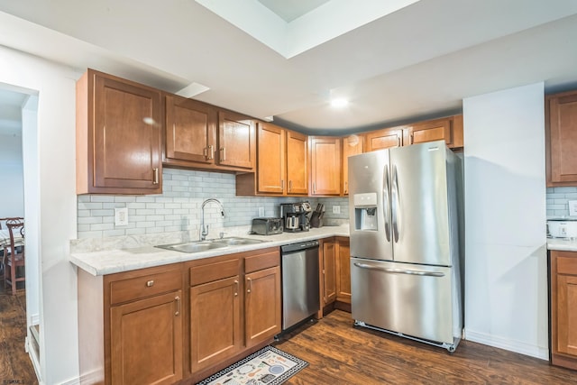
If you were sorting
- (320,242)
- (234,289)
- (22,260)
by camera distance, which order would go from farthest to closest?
(22,260) > (320,242) > (234,289)

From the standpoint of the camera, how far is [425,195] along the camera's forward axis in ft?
8.11

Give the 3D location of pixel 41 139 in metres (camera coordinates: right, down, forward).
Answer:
(-1.66, -0.36, 1.91)

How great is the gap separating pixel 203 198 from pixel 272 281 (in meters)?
1.04

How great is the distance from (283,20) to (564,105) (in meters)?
2.47

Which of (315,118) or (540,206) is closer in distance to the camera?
(540,206)

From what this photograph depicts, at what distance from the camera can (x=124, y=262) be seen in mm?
1674

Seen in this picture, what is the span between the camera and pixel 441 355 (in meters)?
2.36

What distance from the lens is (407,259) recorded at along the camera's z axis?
101 inches

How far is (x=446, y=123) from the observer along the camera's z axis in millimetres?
2938

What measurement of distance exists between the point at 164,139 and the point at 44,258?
112cm

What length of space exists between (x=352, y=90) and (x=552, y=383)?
2628 mm

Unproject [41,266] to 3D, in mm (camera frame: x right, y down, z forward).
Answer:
(-1637, 489, 1887)

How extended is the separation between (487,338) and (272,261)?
205 centimetres

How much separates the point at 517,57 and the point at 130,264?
2871mm

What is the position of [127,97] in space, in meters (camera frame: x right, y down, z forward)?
(-1.13, -0.66, 2.00)

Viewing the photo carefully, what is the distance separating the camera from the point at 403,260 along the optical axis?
2.58 m

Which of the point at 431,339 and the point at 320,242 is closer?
the point at 431,339

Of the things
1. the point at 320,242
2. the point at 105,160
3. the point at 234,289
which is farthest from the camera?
the point at 320,242

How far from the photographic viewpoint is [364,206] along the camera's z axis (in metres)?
2.81

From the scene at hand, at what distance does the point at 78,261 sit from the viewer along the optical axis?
1.80 meters

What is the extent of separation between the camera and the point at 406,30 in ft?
4.76
